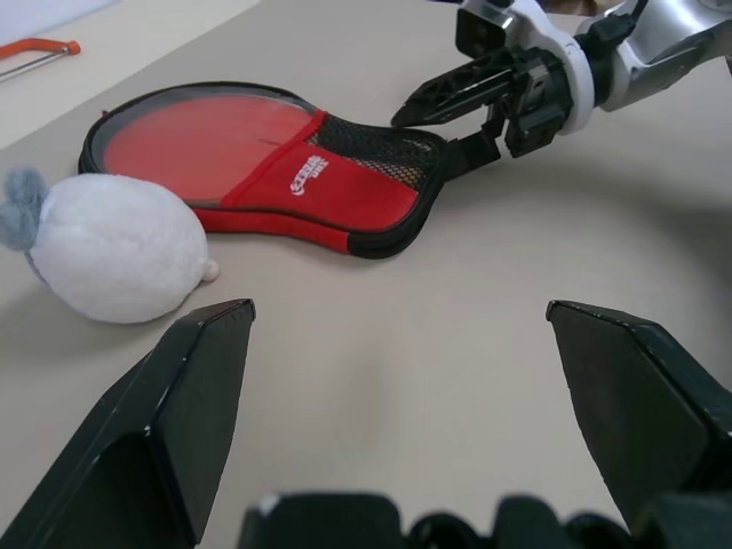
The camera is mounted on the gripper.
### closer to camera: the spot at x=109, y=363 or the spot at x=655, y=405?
The spot at x=655, y=405 sits closer.

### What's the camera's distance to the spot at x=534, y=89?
Looks like 25.9 cm.

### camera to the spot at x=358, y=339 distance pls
About 23.5 cm.

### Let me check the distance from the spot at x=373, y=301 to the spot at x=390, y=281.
About 1.7 cm.

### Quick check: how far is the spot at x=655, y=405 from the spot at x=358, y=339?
Roughly 17.5 cm in a straight line.

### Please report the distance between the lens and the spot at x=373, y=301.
Its depth is about 25.2 cm.

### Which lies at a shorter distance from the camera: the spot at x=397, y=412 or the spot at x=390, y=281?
It's the spot at x=397, y=412.

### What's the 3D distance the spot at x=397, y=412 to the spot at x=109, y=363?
About 14.8 cm apart.

